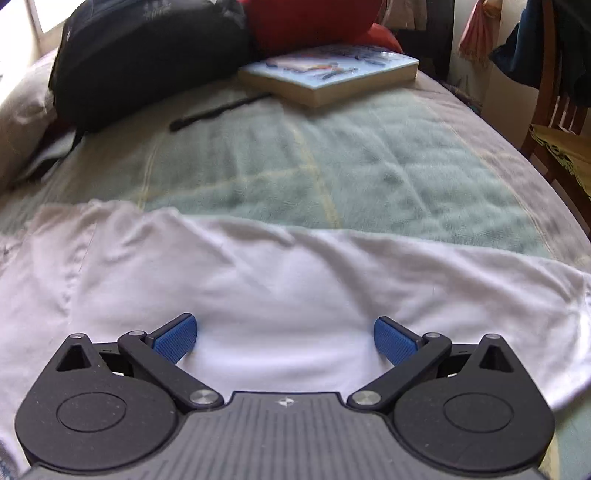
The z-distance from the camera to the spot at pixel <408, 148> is 24.5 centimetres.
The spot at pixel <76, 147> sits 34.3 centimetres from the camera.
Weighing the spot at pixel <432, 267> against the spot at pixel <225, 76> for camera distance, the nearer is the spot at pixel <432, 267>.
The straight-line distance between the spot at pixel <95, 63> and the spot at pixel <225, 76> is 22.2 centimetres.
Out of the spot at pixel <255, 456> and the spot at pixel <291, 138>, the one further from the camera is the spot at pixel <291, 138>.
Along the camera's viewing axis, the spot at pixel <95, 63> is 24.4 centimetres out.
